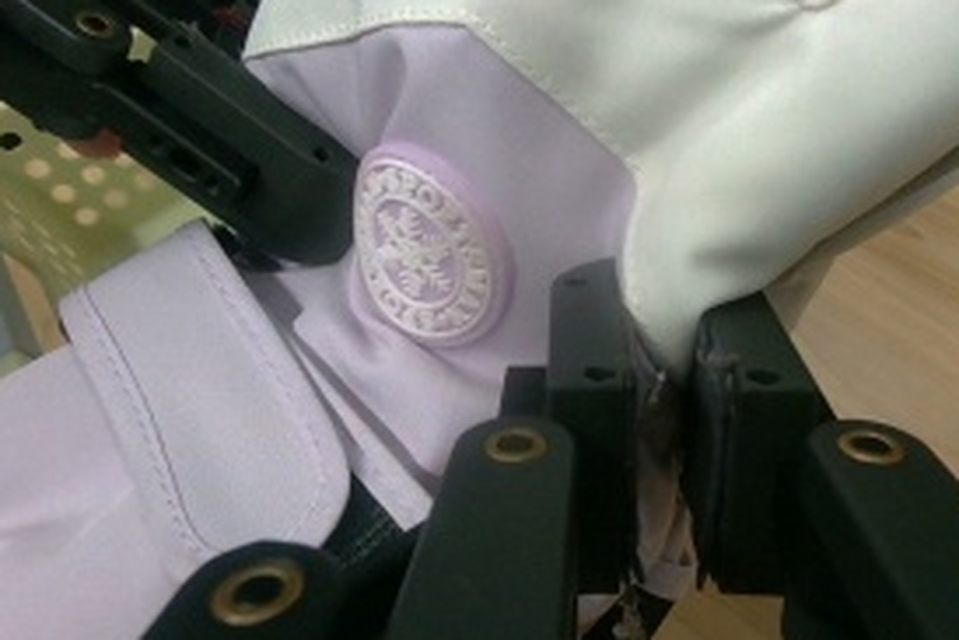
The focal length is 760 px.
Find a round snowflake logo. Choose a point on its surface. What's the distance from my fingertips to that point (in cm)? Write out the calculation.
Where the fingertips would meet: at (632, 337), depth ≈ 11.2 cm
Round snowflake logo: at (432, 250), depth ≈ 9.9 cm
Forward = object depth - fingertip depth = 9.9 - 11.2 = -1.3 cm
Right of the fingertips ≈ -2.7 cm
Down from the fingertips ≈ -1.2 cm
Straight-line distance = √(forward² + right² + down²) = √((-1.3)² + (-2.7)² + (-1.2)²) = 3.2 cm
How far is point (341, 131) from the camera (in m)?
0.106
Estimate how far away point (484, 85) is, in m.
0.091
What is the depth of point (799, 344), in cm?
27.4
